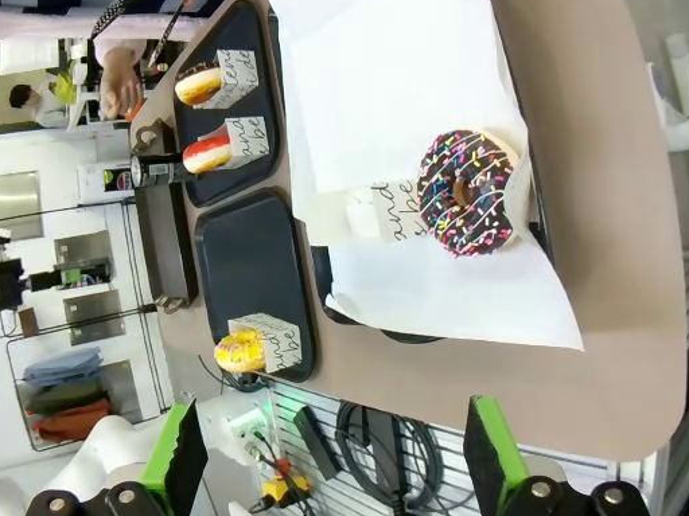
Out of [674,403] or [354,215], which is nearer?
[674,403]

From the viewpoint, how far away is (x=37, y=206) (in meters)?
3.56

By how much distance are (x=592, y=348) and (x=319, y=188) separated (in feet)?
0.99

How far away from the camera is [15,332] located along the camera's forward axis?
3.46 m

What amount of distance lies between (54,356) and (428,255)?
428.5 centimetres

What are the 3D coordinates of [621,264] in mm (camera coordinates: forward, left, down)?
(294, -187, 3)

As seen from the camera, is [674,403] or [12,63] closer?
[674,403]

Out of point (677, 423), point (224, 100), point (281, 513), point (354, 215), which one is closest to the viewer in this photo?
point (677, 423)

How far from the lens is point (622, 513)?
0.08 metres

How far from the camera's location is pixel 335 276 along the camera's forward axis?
0.51 metres

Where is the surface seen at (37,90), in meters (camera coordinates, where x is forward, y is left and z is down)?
(3.034, 2.308, -1.289)

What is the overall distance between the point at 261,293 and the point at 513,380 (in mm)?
388

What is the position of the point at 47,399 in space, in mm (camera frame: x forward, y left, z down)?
(3639, 2618, 1248)

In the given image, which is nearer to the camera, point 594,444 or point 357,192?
point 594,444

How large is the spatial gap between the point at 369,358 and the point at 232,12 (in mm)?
510

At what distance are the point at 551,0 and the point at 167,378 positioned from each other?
4.60 metres

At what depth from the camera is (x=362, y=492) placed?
2.326 ft

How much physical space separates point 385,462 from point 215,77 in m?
0.58

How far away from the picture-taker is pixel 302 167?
0.52 meters

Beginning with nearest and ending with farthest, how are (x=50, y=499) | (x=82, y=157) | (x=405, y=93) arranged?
(x=50, y=499) < (x=405, y=93) < (x=82, y=157)

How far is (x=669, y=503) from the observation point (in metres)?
0.47

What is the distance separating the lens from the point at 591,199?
0.997ft

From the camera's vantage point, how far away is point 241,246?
2.281ft
